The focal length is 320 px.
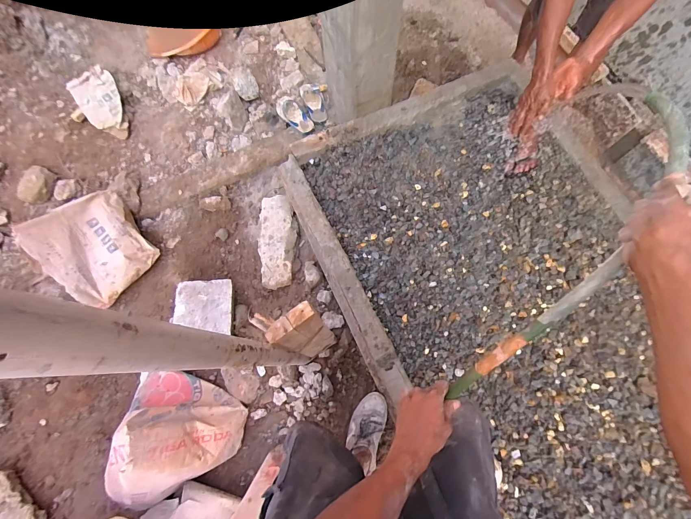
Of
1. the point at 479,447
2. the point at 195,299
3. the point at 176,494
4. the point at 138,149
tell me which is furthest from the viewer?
the point at 138,149

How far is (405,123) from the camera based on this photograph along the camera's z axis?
1327 millimetres

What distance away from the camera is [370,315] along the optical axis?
1061 millimetres

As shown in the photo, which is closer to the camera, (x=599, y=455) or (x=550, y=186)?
(x=599, y=455)

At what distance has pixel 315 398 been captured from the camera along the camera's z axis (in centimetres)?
108.6

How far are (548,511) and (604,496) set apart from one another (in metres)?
0.17

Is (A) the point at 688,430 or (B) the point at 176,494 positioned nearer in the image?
(A) the point at 688,430

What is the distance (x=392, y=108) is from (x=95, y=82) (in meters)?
1.22

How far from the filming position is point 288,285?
1.28 m

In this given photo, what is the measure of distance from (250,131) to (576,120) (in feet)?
4.99

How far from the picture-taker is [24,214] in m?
1.32

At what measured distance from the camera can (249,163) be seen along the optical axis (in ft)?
4.75

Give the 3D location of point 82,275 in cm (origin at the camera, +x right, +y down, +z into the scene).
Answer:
(-90.0, 5.4, 110.1)

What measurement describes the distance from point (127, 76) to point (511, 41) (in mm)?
1871

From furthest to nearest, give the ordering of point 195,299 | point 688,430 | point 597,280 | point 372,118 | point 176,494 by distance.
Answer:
point 372,118
point 195,299
point 176,494
point 597,280
point 688,430

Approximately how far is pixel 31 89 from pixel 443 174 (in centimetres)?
171.9

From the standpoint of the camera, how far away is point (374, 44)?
3.349ft

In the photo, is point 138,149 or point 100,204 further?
point 138,149

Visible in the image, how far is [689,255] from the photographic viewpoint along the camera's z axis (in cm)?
31.1

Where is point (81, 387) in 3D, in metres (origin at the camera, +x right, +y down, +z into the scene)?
(-0.851, 0.411, 1.035)

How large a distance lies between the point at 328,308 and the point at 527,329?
888mm

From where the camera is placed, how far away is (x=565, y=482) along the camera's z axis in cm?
93.0

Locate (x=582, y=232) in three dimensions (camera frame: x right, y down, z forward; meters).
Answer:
(0.827, -0.093, 1.122)
